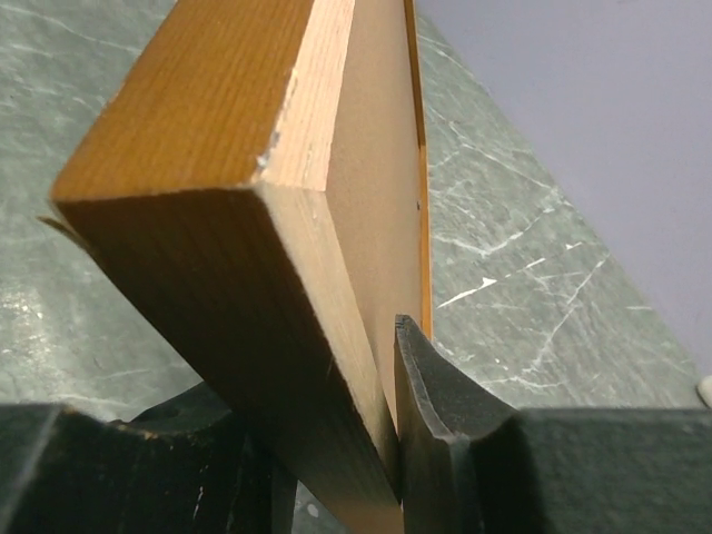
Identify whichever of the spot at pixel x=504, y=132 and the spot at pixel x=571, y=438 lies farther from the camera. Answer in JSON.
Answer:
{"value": "spot at pixel x=504, y=132"}
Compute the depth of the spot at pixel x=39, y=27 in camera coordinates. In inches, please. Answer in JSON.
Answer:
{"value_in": 15.5}
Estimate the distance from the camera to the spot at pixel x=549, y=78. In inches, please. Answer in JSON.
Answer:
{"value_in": 27.3}
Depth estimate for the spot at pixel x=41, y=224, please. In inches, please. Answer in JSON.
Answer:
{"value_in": 12.2}
